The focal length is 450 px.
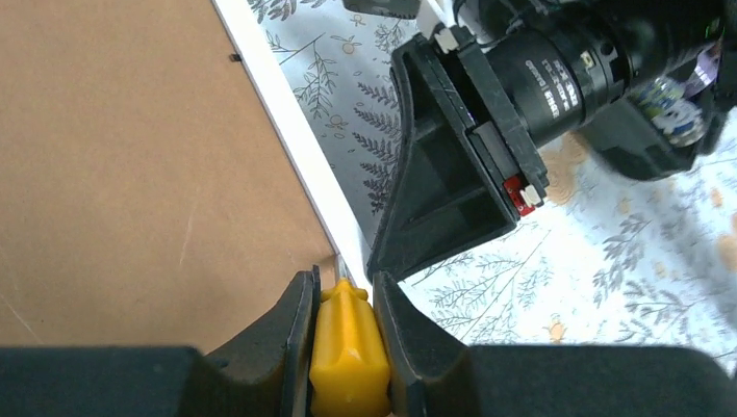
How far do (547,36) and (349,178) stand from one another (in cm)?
13.4

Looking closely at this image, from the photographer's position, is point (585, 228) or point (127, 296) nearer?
point (127, 296)

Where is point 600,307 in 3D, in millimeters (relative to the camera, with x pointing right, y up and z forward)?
(177, -76, 343)

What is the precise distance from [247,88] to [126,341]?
0.462ft

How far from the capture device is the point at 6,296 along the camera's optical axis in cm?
17.6

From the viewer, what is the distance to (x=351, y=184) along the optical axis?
28.2 cm

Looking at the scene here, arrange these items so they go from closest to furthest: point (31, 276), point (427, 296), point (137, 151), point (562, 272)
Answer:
point (31, 276)
point (137, 151)
point (427, 296)
point (562, 272)

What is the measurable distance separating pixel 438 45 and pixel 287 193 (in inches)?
4.17

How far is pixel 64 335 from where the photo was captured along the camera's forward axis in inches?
7.12

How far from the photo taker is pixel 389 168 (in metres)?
0.30

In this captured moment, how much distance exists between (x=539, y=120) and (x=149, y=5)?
0.21m

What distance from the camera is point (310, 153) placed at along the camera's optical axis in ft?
0.81

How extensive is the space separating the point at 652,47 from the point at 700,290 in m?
0.29

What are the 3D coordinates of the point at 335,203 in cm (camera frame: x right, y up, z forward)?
(-1.8, 0.3, 24.7)

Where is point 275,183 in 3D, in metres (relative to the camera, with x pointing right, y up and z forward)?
(-0.050, 0.013, 0.238)

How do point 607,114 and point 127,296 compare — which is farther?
point 607,114

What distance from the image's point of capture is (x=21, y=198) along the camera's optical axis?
0.614ft

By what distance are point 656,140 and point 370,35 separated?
0.23m

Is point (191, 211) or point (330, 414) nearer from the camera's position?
point (330, 414)

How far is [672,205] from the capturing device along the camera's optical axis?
413 millimetres

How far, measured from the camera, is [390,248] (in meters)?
0.23

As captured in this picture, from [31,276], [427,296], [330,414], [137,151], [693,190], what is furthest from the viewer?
[693,190]

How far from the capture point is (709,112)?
0.38m
